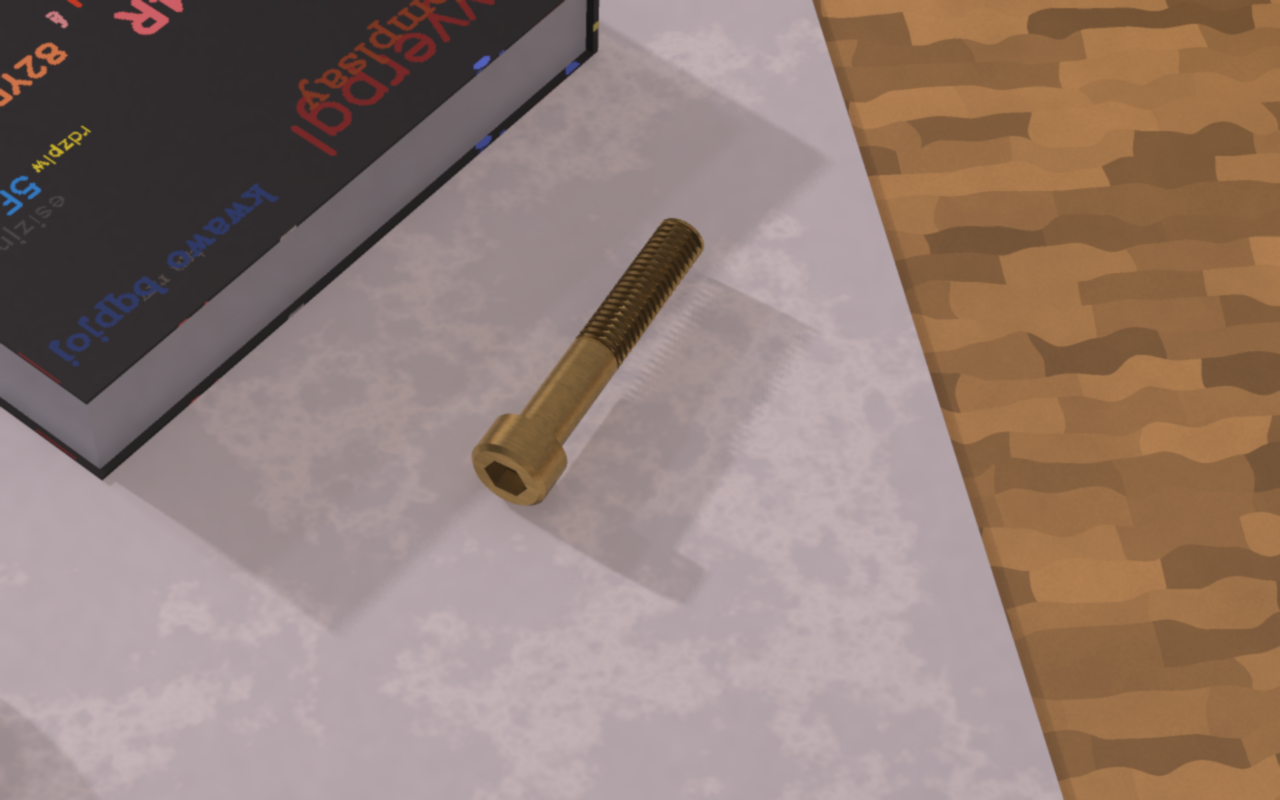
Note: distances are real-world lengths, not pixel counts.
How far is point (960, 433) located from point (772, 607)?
6.5 centimetres

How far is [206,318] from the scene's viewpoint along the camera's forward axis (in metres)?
0.624

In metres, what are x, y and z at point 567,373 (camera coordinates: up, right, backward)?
(0.006, -0.016, -0.623)

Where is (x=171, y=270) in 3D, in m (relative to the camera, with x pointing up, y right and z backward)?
(0.028, -0.102, -0.621)

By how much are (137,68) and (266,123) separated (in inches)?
1.38

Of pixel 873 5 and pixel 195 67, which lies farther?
pixel 873 5

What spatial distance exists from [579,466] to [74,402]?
0.359ft

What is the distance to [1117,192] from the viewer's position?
2.240 ft

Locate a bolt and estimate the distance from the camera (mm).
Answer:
(583, 371), 624 mm

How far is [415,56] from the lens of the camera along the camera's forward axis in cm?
66.2

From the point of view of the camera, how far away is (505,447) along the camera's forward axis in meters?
0.606

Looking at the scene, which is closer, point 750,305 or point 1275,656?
point 1275,656

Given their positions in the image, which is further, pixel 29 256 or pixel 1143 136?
pixel 1143 136

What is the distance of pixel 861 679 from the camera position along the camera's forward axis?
595mm

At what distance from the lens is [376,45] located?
0.664 metres

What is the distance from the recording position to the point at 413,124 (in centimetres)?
64.9

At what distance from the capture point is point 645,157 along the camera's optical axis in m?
0.683

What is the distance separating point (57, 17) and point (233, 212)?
0.246 ft
